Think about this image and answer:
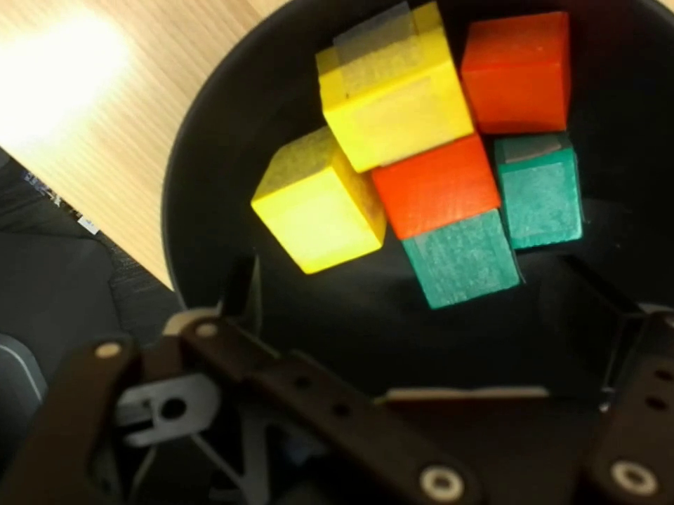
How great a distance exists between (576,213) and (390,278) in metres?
0.08

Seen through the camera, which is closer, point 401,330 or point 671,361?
point 671,361

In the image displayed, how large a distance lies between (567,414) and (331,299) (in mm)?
143

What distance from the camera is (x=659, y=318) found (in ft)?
0.39

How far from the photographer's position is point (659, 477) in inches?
2.73

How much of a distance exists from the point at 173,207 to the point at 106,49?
0.281ft

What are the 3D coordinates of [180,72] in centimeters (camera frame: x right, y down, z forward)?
(-6.3, -7.2, 20.5)

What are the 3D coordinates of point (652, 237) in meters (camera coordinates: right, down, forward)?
(0.105, -0.005, 0.175)

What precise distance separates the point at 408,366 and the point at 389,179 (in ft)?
0.31

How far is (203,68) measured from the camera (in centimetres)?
20.4

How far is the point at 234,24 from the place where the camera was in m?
0.20

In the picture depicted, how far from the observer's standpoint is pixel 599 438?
0.244ft

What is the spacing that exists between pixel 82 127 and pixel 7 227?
3.965 feet

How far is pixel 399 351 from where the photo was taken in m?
0.23

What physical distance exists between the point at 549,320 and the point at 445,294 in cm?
4.0

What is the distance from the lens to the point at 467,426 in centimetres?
8.8

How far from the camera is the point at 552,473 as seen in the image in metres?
0.08

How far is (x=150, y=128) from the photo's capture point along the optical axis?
8.54 inches

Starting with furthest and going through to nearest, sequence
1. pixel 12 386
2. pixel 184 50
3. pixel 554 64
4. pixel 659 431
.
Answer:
pixel 12 386, pixel 184 50, pixel 554 64, pixel 659 431

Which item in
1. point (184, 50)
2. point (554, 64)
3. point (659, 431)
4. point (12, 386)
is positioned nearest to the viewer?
point (659, 431)

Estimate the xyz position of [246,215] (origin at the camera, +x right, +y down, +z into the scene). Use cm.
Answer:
(-3.5, -1.4, 19.5)

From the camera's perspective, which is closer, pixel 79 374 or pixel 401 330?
pixel 79 374

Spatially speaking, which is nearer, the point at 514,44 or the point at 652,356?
the point at 652,356
